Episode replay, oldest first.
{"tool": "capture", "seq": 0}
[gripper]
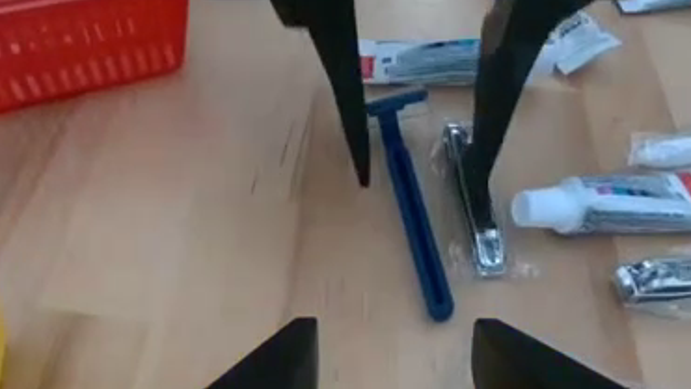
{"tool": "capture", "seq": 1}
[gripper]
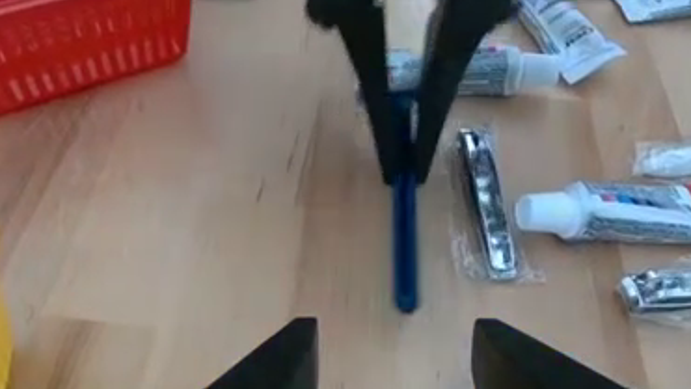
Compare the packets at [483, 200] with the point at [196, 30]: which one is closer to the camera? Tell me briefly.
Should be the packets at [483, 200].
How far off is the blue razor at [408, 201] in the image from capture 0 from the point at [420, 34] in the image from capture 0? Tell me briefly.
About 0.125 metres apart.
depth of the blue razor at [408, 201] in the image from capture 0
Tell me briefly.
It's 0.263 metres away.
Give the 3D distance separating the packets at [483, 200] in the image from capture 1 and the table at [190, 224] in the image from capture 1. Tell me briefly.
It comes to 0.127 metres.
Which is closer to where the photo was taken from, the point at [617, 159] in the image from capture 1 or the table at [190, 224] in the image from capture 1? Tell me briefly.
Closer: the table at [190, 224] in the image from capture 1
